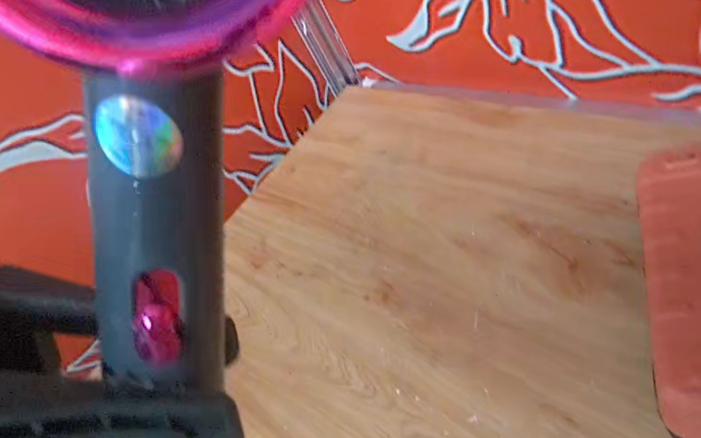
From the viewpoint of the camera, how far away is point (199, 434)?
0.15 meters

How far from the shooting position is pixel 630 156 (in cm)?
53.6

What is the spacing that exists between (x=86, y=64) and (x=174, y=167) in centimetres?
3.4

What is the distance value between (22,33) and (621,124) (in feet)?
1.83

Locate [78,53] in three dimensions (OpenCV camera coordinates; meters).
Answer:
(-0.049, -0.028, 0.101)

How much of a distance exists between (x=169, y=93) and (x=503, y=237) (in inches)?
17.72

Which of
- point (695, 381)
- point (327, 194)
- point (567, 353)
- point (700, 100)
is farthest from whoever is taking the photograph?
point (327, 194)

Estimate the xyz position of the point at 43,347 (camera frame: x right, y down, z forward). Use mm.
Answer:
(-93, 36, 169)

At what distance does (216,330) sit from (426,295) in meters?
0.40

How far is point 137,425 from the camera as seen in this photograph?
142 millimetres

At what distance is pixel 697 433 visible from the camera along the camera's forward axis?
343 mm

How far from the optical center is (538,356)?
17.85 inches

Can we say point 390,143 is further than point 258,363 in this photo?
Yes

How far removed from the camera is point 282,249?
67.6 cm

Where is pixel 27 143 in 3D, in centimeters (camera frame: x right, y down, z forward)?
(-36.8, -8.0, 63.2)

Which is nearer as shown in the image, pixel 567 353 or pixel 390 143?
pixel 567 353

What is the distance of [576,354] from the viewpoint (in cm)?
44.1

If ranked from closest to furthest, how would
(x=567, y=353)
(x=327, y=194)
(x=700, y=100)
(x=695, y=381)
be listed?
(x=695, y=381) → (x=567, y=353) → (x=700, y=100) → (x=327, y=194)

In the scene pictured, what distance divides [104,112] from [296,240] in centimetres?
55.3

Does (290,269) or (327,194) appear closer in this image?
(290,269)

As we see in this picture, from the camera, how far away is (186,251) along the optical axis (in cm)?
14.0

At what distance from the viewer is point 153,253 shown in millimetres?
137

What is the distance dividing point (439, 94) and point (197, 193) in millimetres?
632
